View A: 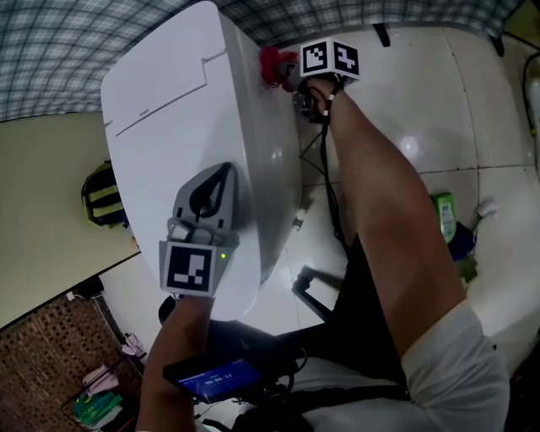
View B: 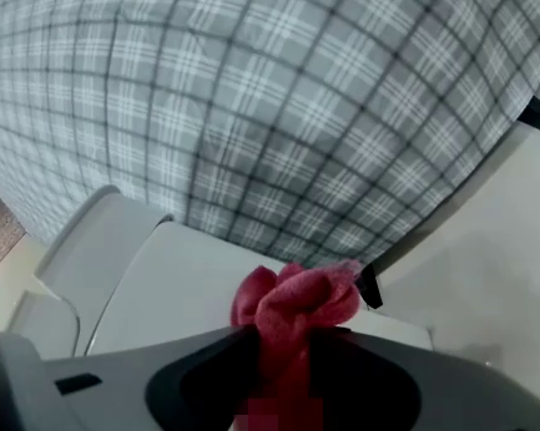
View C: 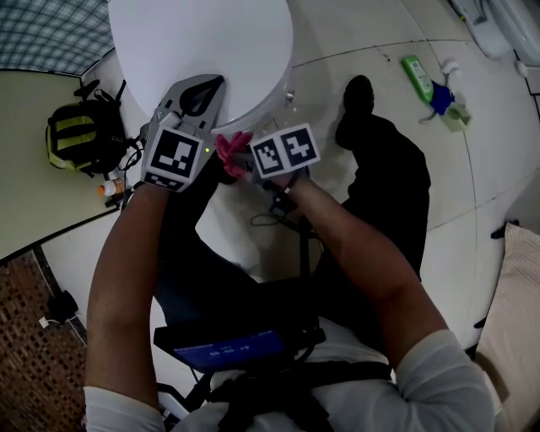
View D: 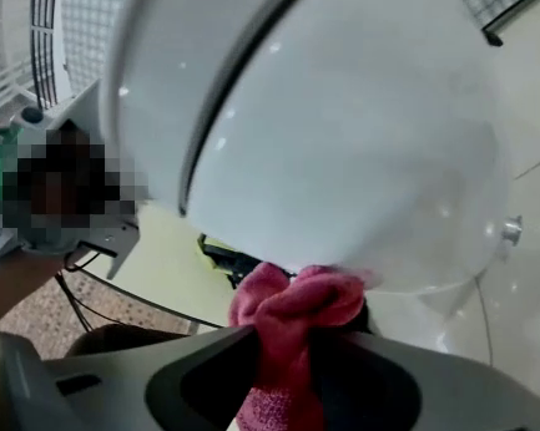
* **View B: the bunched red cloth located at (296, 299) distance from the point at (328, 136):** 20.2 centimetres
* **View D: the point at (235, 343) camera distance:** 7.2 centimetres
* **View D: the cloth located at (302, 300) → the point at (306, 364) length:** 3.7 centimetres
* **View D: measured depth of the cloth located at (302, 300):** 9.2 centimetres
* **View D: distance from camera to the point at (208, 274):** 83.8 centimetres
